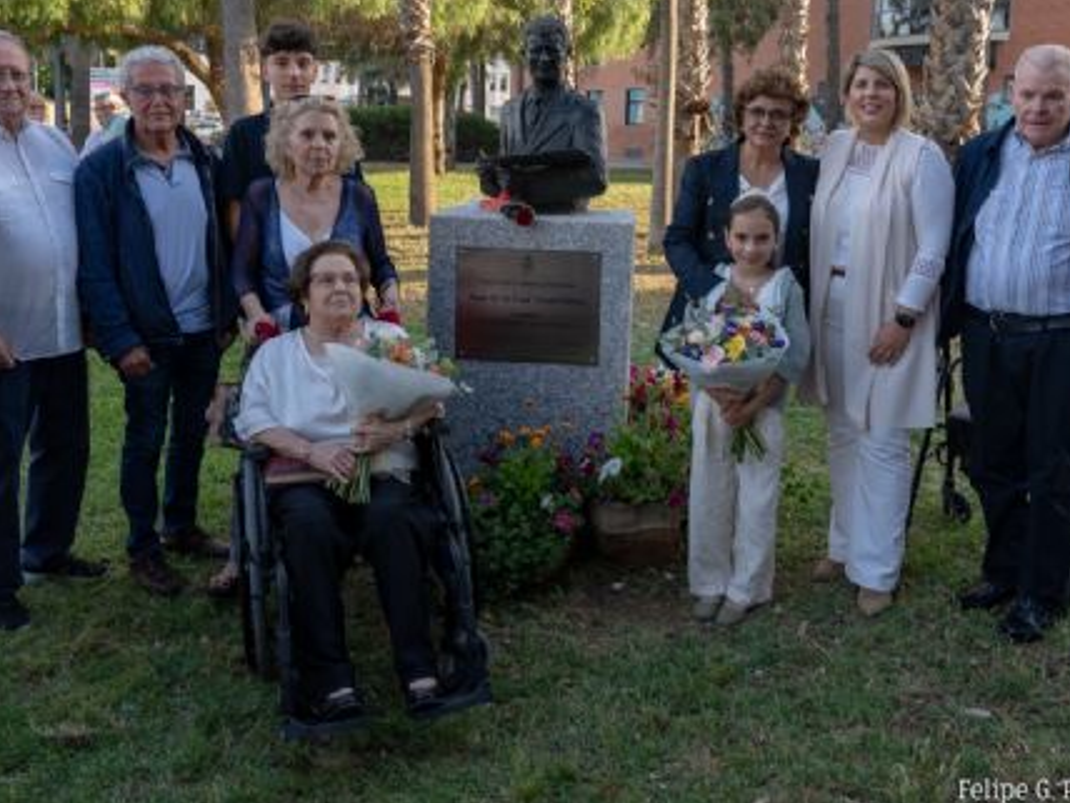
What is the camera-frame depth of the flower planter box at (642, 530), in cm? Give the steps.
Opposite edges: (592, 534), (682, 534)
Physical size across the line of sight ≈ 37.5 cm
Size in pixels = 682 − 592 = 90 px
Focal length ≈ 1110 px
Distance = focal length × physical size ÷ size in pixels = 1110 × 37.5 ÷ 90 = 462.5 cm
